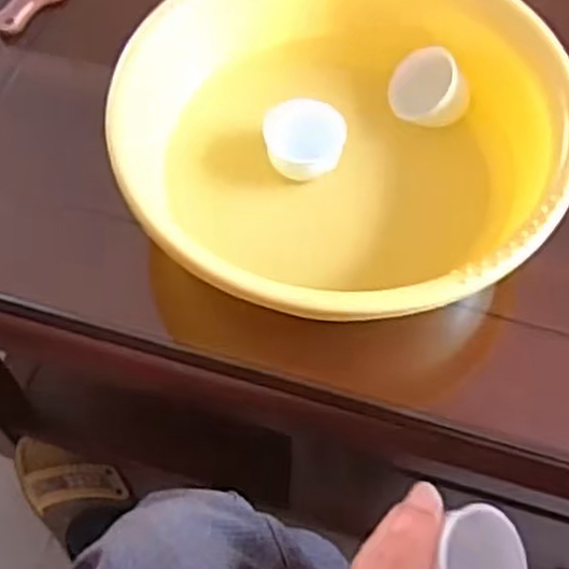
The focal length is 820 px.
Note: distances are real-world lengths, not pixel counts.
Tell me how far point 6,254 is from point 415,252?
0.333 m

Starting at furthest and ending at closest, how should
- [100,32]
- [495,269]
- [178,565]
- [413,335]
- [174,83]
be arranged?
[100,32] > [413,335] > [174,83] > [495,269] > [178,565]

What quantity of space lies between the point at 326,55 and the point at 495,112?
12.7cm

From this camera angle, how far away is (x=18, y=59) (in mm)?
675

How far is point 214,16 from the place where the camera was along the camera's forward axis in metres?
0.575

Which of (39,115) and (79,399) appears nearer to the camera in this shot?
(39,115)

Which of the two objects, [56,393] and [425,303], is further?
[56,393]

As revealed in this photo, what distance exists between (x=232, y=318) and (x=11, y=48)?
0.290m

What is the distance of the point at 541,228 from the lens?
1.549 feet

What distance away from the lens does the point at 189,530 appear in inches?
16.58

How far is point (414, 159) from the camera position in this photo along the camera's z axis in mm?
584

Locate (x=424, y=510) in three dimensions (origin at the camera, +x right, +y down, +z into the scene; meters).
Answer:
(0.066, 0.106, 0.382)

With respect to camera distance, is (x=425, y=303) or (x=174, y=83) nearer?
(x=425, y=303)

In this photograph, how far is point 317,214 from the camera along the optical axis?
1.863 ft

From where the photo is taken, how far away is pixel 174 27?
563 mm

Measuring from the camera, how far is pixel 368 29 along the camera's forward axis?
0.596 m

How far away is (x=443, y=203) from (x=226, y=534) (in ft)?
0.912

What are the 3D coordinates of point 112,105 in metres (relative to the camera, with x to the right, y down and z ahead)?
(-0.111, -0.115, 0.528)

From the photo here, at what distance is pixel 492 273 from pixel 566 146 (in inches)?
4.30

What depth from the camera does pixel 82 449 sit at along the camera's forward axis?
93.6 cm

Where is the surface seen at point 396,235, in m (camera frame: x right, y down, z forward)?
(0.078, -0.034, 0.571)

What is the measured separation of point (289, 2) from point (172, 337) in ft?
0.865

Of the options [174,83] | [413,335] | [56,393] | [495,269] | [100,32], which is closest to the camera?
[495,269]
